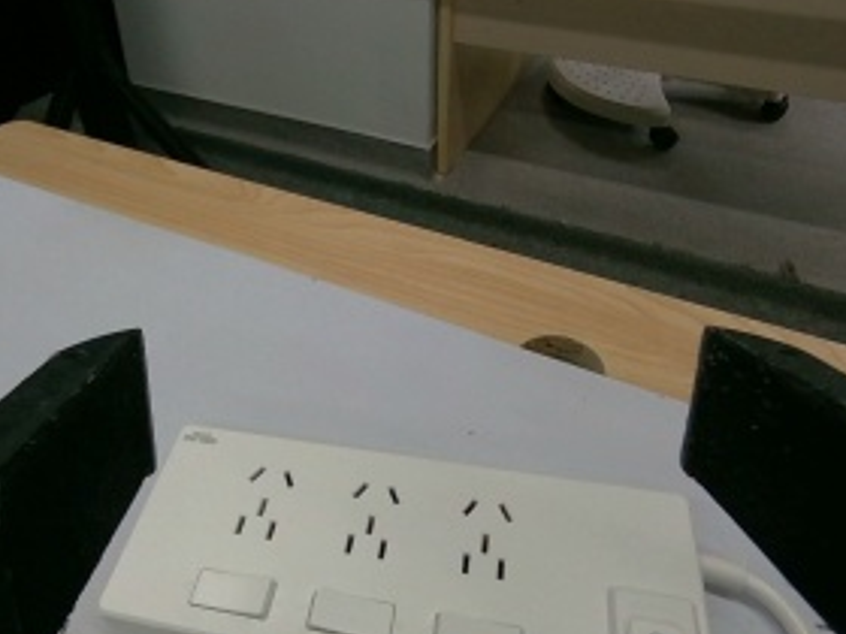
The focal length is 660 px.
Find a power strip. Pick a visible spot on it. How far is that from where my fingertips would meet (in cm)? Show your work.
Where the fingertips would meet: pixel (413, 354), depth ≈ 11.2 cm
Power strip: pixel (324, 560), depth ≈ 24.5 cm
Forward = object depth − fingertip depth = 24.5 − 11.2 = 13.3 cm
Right of the fingertips ≈ -2.2 cm
Down from the fingertips ≈ 8.4 cm
Straight-line distance = √(forward² + right² + down²) = √(13.3² + (-2.2)² + 8.4²) = 15.9 cm
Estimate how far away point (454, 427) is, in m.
0.32
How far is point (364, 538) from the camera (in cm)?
25.1
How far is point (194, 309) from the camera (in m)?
0.39
